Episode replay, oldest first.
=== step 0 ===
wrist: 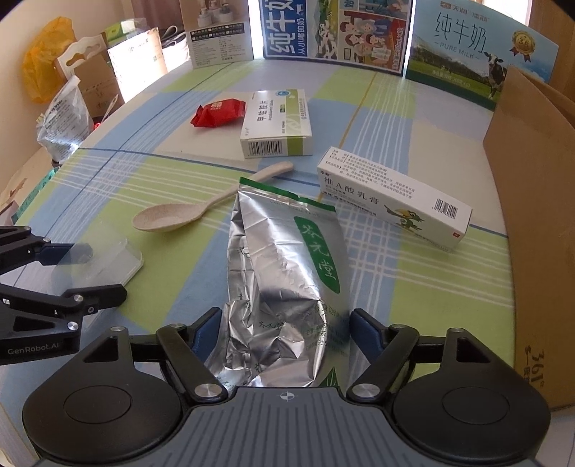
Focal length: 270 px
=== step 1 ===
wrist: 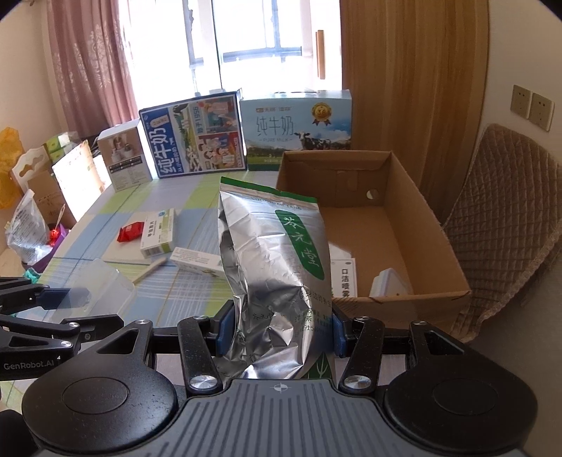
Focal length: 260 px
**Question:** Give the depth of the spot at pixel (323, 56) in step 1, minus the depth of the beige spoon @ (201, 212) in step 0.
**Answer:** 60.8 cm

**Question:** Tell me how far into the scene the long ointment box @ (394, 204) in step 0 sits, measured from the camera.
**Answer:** Approximately 18.6 cm

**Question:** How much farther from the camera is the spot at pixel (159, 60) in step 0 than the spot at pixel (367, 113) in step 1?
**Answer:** 29.8 cm

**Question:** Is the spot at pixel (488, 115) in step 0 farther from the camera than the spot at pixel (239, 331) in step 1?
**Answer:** Yes

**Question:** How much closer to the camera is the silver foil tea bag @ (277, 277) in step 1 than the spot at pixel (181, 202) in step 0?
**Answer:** 11.3 cm

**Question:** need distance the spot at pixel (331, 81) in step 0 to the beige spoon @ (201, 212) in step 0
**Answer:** Approximately 31.6 cm

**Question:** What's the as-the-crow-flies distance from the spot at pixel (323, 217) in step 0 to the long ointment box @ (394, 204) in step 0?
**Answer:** Approximately 6.7 cm

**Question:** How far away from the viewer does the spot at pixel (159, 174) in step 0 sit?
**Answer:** Approximately 26.2 cm

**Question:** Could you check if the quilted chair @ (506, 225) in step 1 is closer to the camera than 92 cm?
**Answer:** Yes

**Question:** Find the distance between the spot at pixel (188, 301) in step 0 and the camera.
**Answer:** Approximately 18.0 cm

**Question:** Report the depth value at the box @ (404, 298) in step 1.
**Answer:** Approximately 21.7 cm

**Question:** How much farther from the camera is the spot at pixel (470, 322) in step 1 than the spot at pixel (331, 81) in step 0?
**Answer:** 24.4 cm

